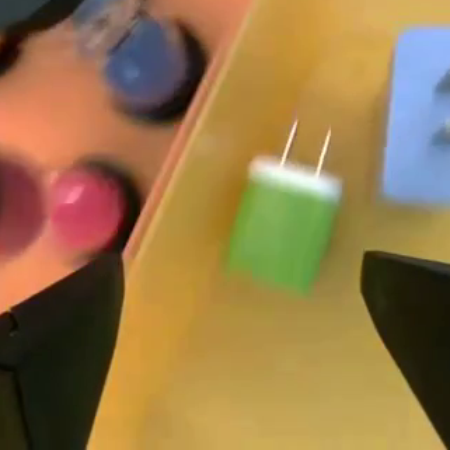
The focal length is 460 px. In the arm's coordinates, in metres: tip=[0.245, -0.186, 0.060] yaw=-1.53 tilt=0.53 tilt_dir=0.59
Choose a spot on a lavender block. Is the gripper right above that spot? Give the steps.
Lavender block: at (447, 112)
Spot straight below the gripper: (274, 264)
Error right in the image ≈ 0.048 m
Error up in the image ≈ 0.040 m
Image right, in the arm's axes = (cos(yaw), sin(yaw)) = (cos(-1.53), sin(-1.53)) = (0.041, -0.999)
Image up, in the arm's axes = (-sin(yaw), cos(yaw)) = (0.999, 0.041)
Move = error right × image right + error up × image up = 0.048 × (0.041, -0.999) + 0.040 × (0.999, 0.041) = (0.042, -0.046) m
Goal = tip + move = (0.245, -0.186) + (0.042, -0.046) = (0.287, -0.232) m
Distance to move = √(0.042² + (-0.046)²) = 0.062 m
Lined up (within 0.02 m)? 0.062 ≥ 0.02, so no
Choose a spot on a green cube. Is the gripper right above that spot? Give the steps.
Green cube: at (285, 223)
Spot straight below the gripper: (274, 264)
Error right in the image ≈ 0.004 m
Error up in the image ≈ 0.014 m
Image right, in the arm's axes = (cos(yaw), sin(yaw)) = (cos(-1.53), sin(-1.53)) = (0.041, -0.999)
Image up, in the arm's axes = (-sin(yaw), cos(yaw)) = (0.999, 0.041)
Move = error right × image right + error up × image up = 0.004 × (0.041, -0.999) + 0.014 × (0.999, 0.041) = (0.014, -0.003) m
Goal = tip + move = (0.245, -0.186) + (0.014, -0.003) = (0.259, -0.189) m
Distance to move = √(0.014² + (-0.003)²) = 0.014 m
Lined up (within 0.02 m)? 0.014 < 0.02, so yes
